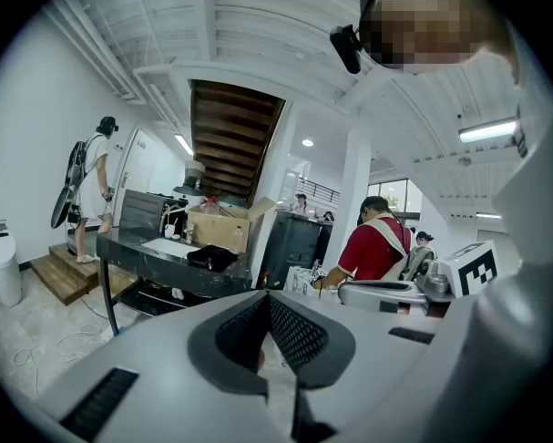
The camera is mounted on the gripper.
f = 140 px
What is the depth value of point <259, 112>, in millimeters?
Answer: Roughly 1726 mm.
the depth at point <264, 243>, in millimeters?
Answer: The camera is 1421 mm from point <264, 243>.
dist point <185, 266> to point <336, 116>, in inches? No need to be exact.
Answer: Around 85 in, point to point.
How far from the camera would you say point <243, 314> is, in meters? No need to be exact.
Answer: Maybe 0.07 m.
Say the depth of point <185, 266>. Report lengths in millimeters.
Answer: It's 600 mm away.
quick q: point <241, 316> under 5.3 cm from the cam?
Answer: Nope.
